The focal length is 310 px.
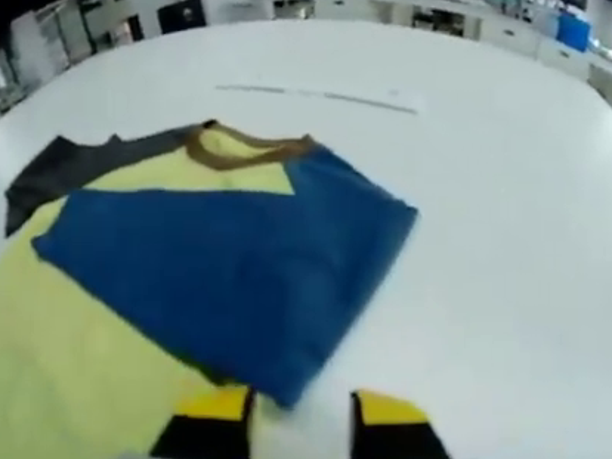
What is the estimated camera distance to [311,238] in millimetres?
193

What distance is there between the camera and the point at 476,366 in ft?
0.436

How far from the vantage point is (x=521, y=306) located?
0.153 m

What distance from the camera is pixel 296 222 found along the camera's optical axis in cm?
20.4

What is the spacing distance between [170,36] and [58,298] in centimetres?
118.1

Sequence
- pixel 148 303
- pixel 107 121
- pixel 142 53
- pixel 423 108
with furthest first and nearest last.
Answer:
1. pixel 142 53
2. pixel 107 121
3. pixel 423 108
4. pixel 148 303

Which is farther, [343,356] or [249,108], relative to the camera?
[249,108]

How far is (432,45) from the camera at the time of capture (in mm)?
554

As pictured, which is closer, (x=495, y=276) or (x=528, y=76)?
(x=495, y=276)

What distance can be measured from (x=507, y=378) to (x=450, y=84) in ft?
1.319

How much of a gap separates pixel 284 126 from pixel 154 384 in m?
0.264

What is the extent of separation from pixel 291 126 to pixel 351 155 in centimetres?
8.0

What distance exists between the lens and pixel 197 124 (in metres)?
0.322

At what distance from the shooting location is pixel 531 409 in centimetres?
10.6

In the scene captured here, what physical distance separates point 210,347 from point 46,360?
129 millimetres

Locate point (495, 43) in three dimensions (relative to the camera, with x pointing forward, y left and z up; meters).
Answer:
(1.513, -1.268, 1.258)

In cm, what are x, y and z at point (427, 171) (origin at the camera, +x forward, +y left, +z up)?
(24.5, -10.3, 4.9)

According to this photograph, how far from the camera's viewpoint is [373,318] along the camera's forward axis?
0.161m

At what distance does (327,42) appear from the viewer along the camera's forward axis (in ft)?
1.846

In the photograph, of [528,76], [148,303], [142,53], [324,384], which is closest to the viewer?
[324,384]

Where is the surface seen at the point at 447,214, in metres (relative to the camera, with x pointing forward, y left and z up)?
(0.211, -0.103, 0.012)
